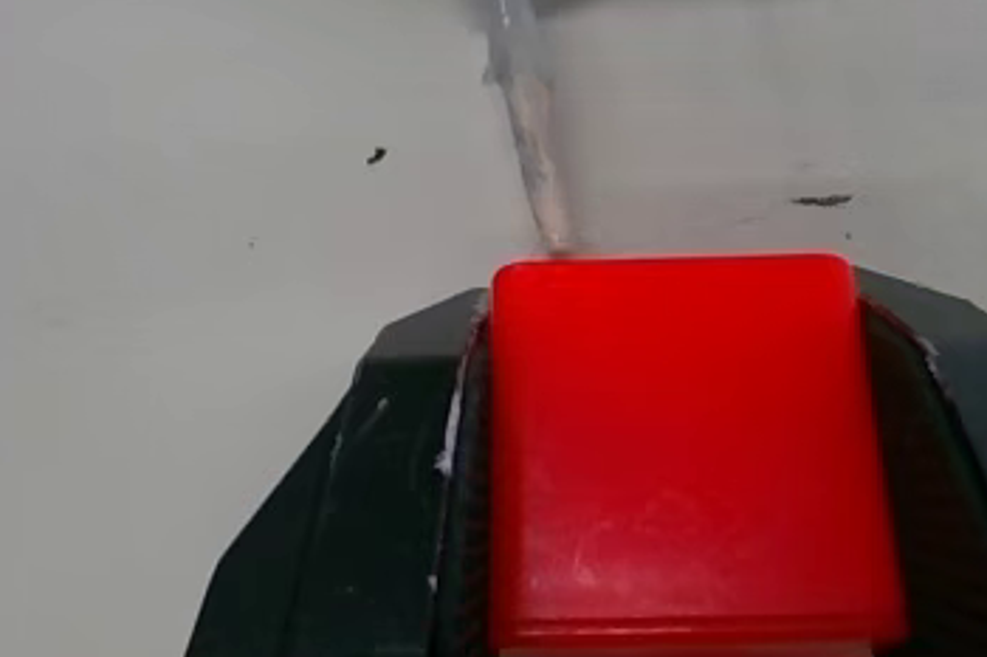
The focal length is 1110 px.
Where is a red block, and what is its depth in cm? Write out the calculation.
Position in the image: (689, 497)
Endpoints: (494, 469), (878, 469)
Span in the image = 878 - 494 = 384 px
Physical span ≈ 2.7 cm
Depth = focal length · physical span / span in the image = 1110 · 2.7 / 384 = 7.8 cm
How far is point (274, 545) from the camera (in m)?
0.065
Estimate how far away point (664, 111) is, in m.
0.129
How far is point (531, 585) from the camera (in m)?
0.075
